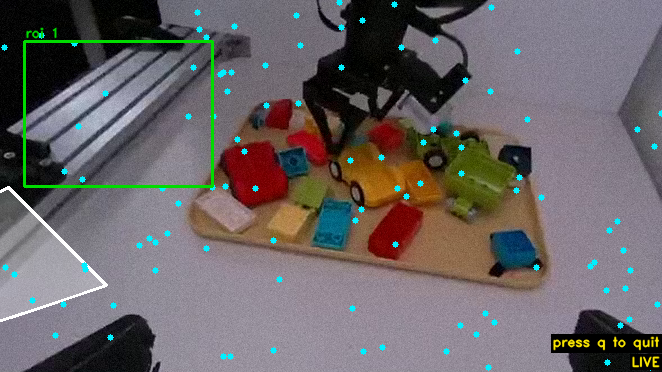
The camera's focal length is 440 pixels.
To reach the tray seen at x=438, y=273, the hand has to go right.
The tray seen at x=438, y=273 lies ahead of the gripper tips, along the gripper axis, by 11.0 inches.
